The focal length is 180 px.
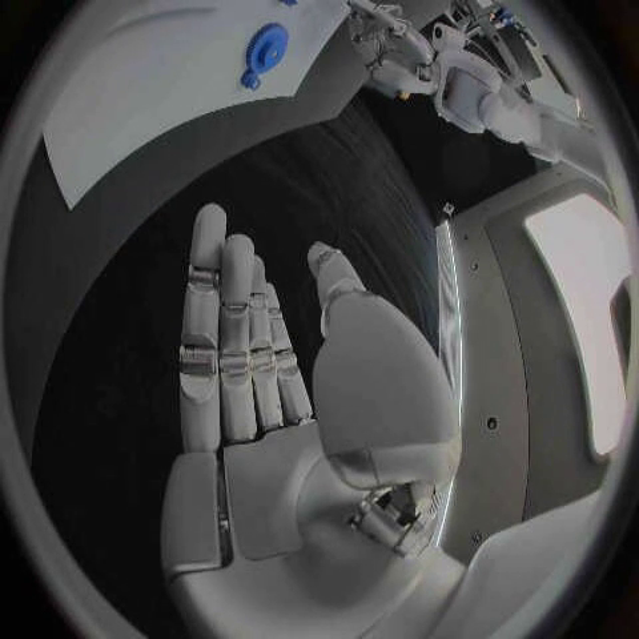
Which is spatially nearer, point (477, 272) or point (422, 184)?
point (477, 272)

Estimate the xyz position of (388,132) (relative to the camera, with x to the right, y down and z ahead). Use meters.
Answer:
(0.974, -1.963, 1.820)

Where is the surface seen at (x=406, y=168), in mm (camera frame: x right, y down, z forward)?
(1282, -1665, 2023)

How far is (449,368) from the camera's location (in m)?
1.435

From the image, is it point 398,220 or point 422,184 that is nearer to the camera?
point 398,220

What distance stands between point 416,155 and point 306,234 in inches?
96.18

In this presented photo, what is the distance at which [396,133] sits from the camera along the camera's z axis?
5.923 feet

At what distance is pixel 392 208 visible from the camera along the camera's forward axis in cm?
131.5

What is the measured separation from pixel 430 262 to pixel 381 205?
0.962 meters

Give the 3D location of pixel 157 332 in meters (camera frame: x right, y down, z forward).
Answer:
(-0.370, 0.026, 0.340)

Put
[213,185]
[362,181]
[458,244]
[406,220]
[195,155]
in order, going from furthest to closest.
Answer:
[458,244], [406,220], [362,181], [213,185], [195,155]

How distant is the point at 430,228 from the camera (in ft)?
6.883

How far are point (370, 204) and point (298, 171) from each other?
1.872ft

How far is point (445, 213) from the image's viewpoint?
2294 millimetres

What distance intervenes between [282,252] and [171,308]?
1.269 ft

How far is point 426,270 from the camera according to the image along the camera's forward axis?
158.3cm

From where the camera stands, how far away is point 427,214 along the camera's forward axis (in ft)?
7.175

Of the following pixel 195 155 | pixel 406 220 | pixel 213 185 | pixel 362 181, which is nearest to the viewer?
pixel 195 155

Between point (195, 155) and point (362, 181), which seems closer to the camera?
point (195, 155)

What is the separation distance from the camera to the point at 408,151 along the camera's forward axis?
1.923 m

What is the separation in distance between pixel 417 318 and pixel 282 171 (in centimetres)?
117.1

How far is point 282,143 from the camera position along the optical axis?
0.718 m

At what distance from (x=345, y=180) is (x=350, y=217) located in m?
0.231
